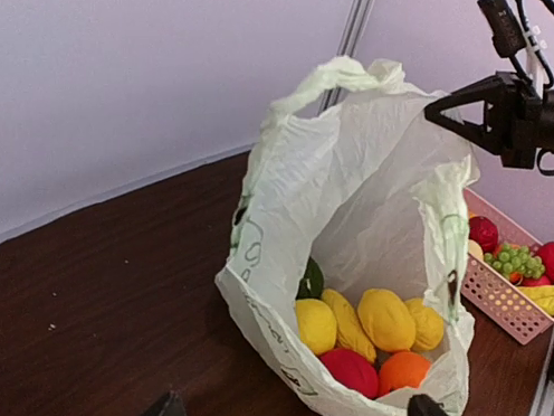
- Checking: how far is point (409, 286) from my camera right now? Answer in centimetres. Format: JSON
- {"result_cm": 43.8}
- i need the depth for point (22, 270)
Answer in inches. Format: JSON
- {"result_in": 16.8}
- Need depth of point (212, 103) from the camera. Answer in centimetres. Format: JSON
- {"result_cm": 67.2}
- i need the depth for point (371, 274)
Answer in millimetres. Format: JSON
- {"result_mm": 460}
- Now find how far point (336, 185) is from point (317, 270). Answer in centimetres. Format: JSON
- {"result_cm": 15.1}
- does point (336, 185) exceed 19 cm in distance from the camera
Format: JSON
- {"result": true}
